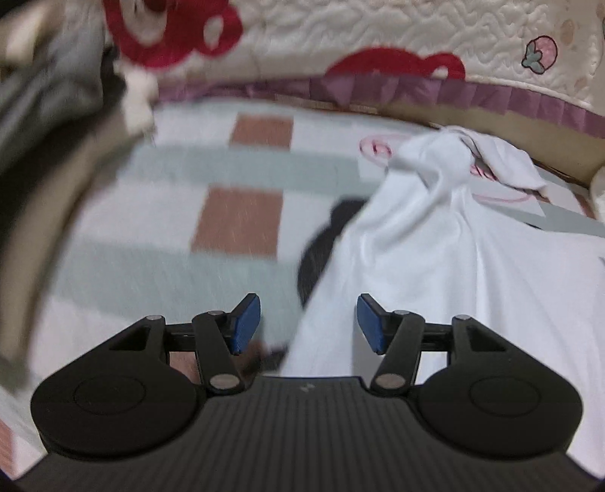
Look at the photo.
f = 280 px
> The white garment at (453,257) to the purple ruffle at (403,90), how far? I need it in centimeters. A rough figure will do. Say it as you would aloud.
Twenty-five centimetres.
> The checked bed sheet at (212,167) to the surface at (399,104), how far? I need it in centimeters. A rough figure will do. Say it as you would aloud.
Twenty-seven centimetres.
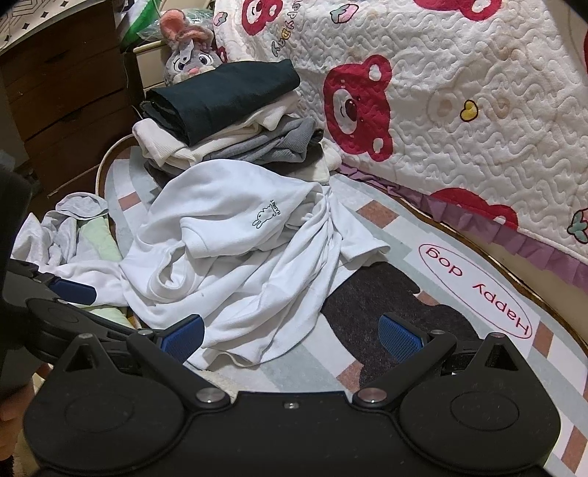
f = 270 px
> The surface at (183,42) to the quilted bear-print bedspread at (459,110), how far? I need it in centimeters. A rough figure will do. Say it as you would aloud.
Eighty-two centimetres.
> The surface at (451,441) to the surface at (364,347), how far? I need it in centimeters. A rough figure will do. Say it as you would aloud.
Thirty-three centimetres.
